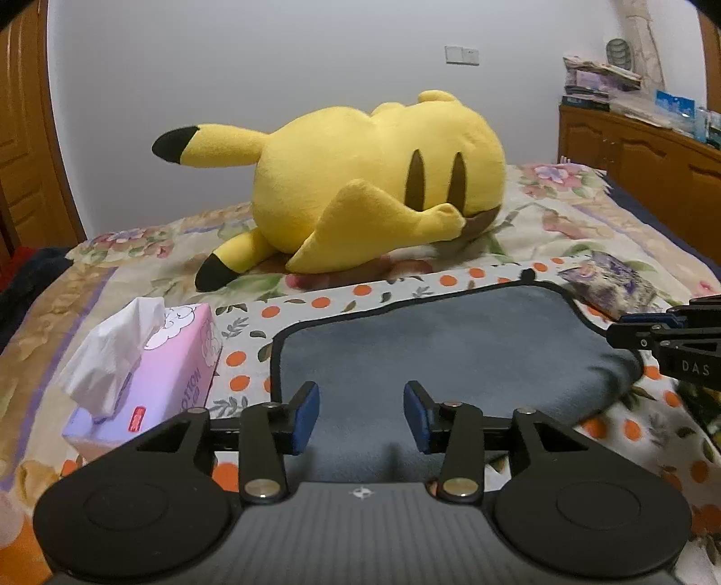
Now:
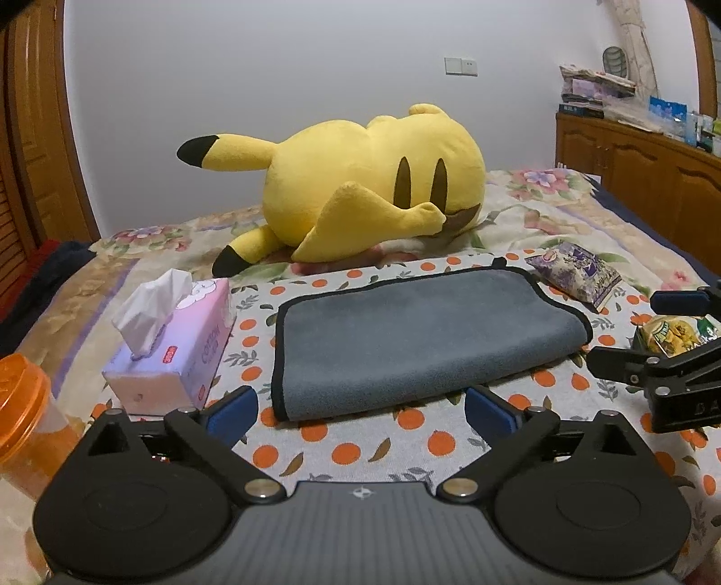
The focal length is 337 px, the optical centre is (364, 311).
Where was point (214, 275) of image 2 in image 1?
[197, 290]
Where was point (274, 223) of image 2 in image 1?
[265, 227]
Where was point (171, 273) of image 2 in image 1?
[136, 304]
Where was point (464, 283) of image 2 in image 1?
[493, 303]
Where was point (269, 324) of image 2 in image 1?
[262, 359]
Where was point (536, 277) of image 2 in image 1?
[570, 294]
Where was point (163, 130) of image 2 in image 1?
[149, 124]
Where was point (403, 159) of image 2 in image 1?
[416, 152]
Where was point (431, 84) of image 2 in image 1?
[431, 73]
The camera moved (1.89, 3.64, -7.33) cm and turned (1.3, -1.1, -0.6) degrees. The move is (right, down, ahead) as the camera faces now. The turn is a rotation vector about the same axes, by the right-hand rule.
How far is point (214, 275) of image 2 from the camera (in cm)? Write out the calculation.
Same point in image 1: (197, 290)
Lens distortion: too large to triangulate
Depth by eye ≈ 53.8 cm
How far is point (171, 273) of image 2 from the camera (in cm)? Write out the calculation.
Same point in image 1: (136, 304)
Lens distortion: too large to triangulate
Depth by eye ≈ 30.1 cm
